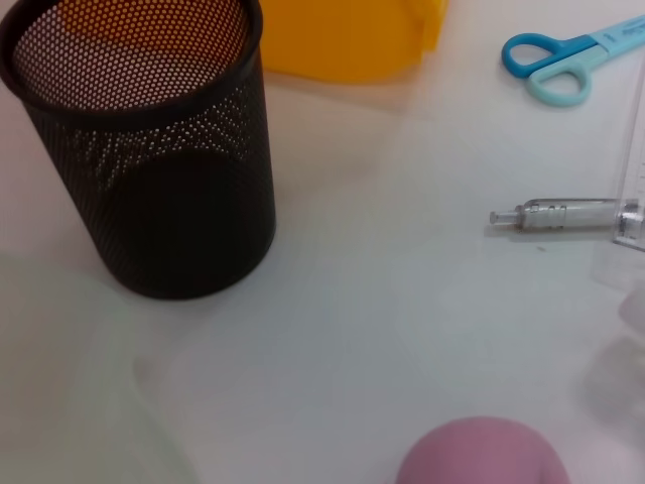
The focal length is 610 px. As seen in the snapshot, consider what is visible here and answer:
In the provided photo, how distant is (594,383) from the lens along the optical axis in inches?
9.12

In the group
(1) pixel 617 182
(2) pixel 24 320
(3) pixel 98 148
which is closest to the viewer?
(3) pixel 98 148

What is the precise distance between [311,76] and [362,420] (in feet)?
0.616

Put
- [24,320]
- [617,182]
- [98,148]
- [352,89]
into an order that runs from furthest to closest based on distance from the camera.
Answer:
[352,89], [617,182], [24,320], [98,148]

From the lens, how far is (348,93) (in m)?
0.326

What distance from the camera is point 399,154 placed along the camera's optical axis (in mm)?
301

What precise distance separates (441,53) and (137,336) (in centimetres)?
22.4

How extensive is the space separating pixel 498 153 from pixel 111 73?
0.593 ft

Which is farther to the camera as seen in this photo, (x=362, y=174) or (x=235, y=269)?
(x=362, y=174)

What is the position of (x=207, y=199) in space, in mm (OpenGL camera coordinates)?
(-38, 16, -216)

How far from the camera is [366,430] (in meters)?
0.222

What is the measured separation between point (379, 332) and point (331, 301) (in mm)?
24

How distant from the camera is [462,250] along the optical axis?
267mm

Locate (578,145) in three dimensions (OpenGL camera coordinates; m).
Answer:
(0.129, 0.048, -0.303)

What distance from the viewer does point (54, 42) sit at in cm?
21.0

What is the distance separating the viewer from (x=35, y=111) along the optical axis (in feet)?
0.585

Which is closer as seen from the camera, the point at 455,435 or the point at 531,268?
the point at 455,435

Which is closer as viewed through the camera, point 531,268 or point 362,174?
point 531,268

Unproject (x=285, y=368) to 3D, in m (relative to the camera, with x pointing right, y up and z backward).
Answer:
(-0.011, -0.048, -0.236)

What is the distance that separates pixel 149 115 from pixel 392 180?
144mm

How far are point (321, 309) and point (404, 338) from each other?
1.39 inches

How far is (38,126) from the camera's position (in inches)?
7.47

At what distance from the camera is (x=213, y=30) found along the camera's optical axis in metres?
0.222
